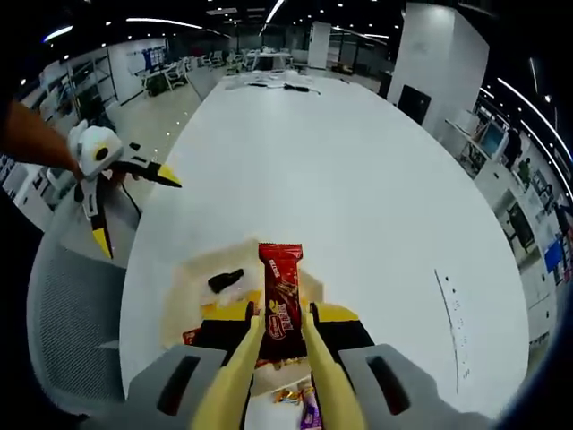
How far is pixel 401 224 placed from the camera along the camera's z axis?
343 mm

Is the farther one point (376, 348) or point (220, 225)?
point (220, 225)

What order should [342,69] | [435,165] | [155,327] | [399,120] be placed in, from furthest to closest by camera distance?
[342,69] > [399,120] > [435,165] > [155,327]

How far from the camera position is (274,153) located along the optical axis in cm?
45.5

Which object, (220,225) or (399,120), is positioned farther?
(399,120)

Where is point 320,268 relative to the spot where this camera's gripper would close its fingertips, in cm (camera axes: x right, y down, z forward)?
(4.5, 2.0, 15.3)

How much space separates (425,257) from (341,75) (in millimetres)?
5721

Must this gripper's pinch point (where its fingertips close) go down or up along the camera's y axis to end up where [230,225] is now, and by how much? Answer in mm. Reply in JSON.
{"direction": "up", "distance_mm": 45}

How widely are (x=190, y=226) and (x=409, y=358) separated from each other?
438mm

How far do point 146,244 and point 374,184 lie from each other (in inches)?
19.83

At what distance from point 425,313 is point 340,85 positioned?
147.2 centimetres

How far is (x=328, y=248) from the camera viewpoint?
11.90 inches

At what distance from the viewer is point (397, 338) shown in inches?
8.22

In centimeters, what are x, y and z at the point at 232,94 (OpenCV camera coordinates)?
(-26.0, -63.8, 79.0)

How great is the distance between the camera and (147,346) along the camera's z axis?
0.580 feet

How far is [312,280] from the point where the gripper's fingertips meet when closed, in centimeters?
11.4

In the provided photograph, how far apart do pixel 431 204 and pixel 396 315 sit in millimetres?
333

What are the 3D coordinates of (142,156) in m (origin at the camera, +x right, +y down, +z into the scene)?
(-0.234, -0.105, 0.239)

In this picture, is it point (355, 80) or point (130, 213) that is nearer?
point (130, 213)

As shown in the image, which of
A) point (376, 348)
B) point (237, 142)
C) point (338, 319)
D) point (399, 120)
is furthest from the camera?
point (399, 120)

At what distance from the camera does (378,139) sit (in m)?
0.571

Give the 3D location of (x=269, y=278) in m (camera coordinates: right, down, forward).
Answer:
(-0.011, 0.044, 0.135)

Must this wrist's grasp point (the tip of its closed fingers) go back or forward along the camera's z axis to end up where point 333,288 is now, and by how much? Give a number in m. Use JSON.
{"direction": "forward", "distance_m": 0.133}

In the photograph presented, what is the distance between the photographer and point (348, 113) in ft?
2.294

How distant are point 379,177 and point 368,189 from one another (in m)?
0.069

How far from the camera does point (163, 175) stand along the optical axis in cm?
25.6

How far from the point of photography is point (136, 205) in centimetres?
31.4
